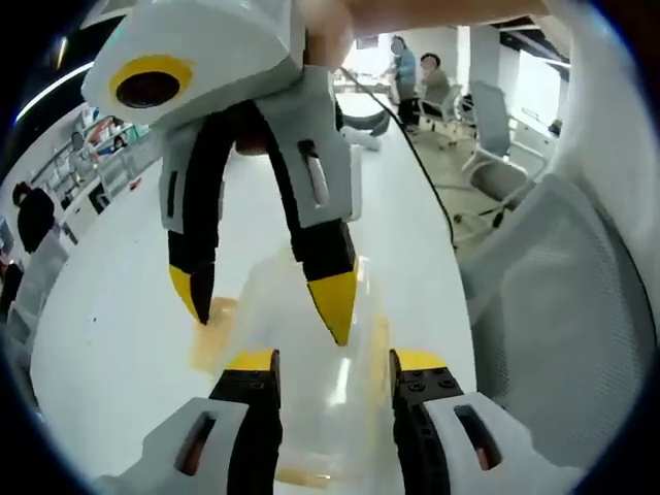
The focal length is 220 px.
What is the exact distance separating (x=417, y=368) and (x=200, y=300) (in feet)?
0.43

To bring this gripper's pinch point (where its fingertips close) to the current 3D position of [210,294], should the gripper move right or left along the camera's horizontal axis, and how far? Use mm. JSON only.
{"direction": "left", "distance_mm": 81}

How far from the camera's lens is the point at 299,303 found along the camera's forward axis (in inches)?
9.19

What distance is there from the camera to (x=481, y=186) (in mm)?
935

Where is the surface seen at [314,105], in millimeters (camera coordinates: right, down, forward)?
(-8, -54, 70)

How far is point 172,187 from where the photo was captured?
9.3cm

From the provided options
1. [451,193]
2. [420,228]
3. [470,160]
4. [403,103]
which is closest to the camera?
[420,228]

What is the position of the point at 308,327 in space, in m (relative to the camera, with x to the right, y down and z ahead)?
(-0.027, 0.081, 0.214)

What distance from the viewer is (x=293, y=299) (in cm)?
23.8

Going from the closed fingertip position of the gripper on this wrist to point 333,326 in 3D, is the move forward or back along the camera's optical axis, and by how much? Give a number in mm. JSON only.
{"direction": "back", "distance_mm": 19}

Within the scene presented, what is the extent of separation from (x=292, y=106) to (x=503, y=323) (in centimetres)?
26.5

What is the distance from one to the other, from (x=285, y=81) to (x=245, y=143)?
0.163 ft

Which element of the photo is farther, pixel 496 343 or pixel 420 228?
pixel 420 228

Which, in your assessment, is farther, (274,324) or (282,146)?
(274,324)

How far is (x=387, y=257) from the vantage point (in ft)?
0.89

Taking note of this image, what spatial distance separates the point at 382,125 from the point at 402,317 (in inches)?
21.22

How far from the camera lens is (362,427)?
0.14 m

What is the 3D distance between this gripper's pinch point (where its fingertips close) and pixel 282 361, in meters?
0.10

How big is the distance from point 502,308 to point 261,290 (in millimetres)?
282

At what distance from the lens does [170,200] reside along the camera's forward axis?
0.10m

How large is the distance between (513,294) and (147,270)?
531mm

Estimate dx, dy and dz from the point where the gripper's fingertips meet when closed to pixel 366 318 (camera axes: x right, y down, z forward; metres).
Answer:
(0.035, 0.022, 0.093)

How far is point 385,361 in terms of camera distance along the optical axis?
0.18 m

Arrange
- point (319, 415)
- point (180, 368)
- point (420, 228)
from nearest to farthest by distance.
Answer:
point (319, 415) → point (180, 368) → point (420, 228)

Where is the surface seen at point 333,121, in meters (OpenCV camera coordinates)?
(-0.001, -0.048, 0.073)

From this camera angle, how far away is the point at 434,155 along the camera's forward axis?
87.30 inches
